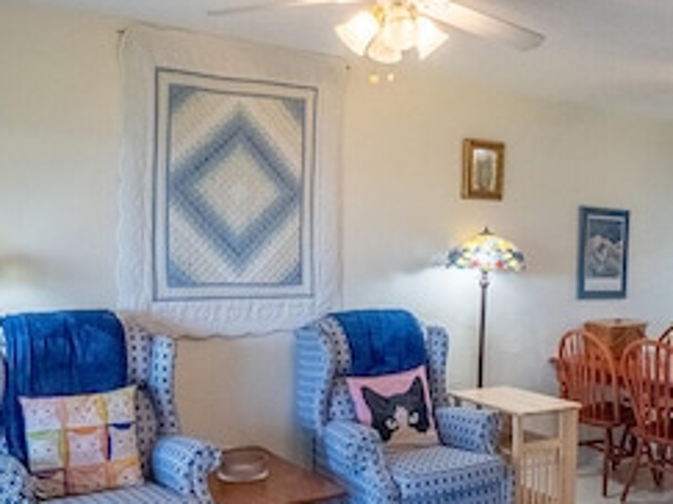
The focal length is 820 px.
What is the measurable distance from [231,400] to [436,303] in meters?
1.30

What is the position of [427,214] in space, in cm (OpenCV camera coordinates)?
(54, -21, 462)

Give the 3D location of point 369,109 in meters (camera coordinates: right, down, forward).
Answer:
(0.20, -0.77, 4.44)

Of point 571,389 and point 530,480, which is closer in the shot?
point 530,480

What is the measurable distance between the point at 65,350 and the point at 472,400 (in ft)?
6.13

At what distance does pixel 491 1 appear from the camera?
3.23 m

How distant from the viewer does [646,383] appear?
415cm

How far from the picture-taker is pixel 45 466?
10.7 ft

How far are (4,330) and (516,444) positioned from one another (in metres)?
2.21

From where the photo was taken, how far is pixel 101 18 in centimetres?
378

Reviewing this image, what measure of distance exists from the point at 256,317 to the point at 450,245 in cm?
126

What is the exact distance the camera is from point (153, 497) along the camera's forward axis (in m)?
3.11

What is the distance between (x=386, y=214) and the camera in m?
4.48

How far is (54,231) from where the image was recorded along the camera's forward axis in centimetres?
371

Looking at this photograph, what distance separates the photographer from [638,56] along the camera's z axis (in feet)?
12.8

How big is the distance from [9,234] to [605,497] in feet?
10.9

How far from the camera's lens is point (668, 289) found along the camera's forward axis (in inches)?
226

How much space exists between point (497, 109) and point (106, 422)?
285cm

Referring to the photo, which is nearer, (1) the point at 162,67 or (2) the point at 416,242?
(1) the point at 162,67

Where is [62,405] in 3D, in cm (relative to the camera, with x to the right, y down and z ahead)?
(-102, 59, 333)

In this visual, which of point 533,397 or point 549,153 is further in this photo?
point 549,153
